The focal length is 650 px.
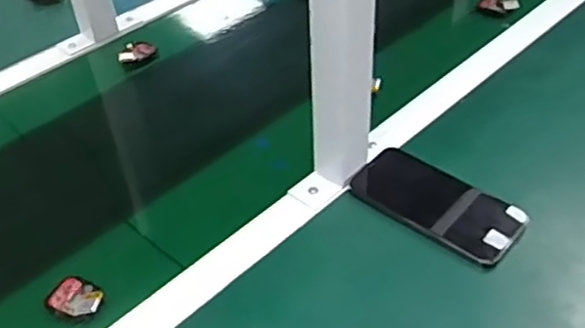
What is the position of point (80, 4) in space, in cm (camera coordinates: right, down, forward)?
(-27.2, -20.5, 83.4)

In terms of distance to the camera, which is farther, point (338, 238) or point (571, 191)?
point (571, 191)

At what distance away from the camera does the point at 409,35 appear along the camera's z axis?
5.144ft

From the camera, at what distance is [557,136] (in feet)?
2.30

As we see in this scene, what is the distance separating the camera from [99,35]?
0.86 metres

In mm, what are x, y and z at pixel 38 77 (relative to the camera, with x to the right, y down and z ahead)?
(-327, -111, 834)

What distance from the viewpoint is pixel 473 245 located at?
22.69 inches

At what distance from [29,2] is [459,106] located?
63.0 centimetres

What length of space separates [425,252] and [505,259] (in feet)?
0.22

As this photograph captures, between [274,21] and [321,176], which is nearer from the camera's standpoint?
[321,176]

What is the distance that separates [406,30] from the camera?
5.137 feet

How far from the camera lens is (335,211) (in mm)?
612

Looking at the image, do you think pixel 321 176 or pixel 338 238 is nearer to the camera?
pixel 338 238

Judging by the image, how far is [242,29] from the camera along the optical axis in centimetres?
87.0

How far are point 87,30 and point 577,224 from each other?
0.63 metres

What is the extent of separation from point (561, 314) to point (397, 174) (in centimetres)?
20.0

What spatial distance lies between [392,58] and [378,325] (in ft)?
3.85

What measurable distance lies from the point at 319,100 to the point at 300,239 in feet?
0.42

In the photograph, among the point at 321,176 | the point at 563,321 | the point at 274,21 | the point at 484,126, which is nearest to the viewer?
the point at 563,321

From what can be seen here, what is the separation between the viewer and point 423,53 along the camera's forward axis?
156.4 cm

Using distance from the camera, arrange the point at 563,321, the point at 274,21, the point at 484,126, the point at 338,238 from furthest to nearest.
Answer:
the point at 274,21 > the point at 484,126 > the point at 338,238 > the point at 563,321

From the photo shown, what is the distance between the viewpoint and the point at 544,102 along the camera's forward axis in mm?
723

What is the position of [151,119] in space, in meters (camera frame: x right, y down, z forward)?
(-0.210, -0.066, 0.971)
